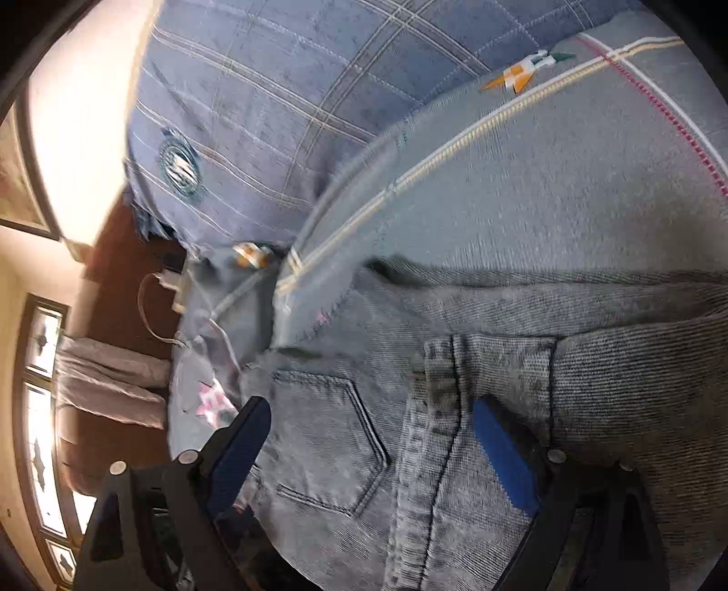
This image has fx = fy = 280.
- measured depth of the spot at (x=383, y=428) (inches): 6.0
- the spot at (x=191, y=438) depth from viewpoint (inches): 15.7
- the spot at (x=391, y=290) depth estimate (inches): 6.7
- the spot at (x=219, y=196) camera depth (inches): 15.6
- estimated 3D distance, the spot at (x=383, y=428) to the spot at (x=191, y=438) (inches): 17.1
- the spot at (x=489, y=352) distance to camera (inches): 4.4
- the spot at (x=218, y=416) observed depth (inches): 15.2
